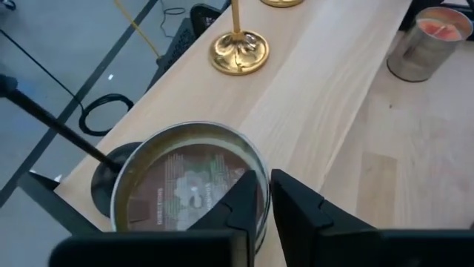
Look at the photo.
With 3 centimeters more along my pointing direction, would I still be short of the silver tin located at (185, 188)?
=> No.
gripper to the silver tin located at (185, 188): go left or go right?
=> Left.
